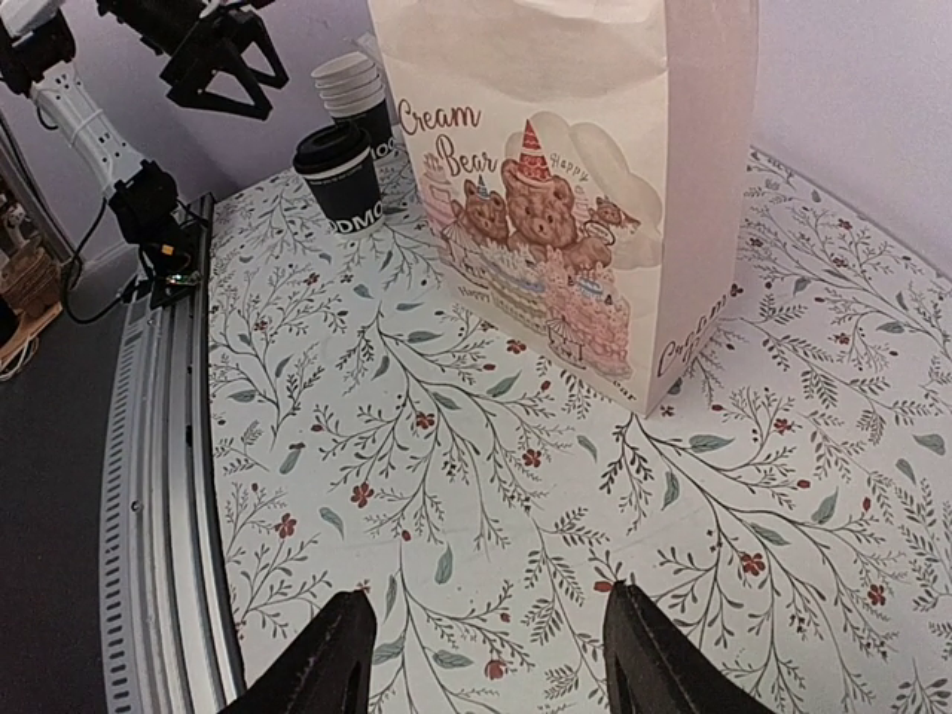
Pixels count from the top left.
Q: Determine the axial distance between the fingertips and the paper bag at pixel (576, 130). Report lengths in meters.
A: approximately 0.190 meters
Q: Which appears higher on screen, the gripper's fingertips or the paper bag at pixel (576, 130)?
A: the paper bag at pixel (576, 130)
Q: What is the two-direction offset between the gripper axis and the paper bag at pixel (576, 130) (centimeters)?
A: right by 4.7 centimeters, then up by 8.9 centimeters
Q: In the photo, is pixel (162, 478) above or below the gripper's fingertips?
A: above
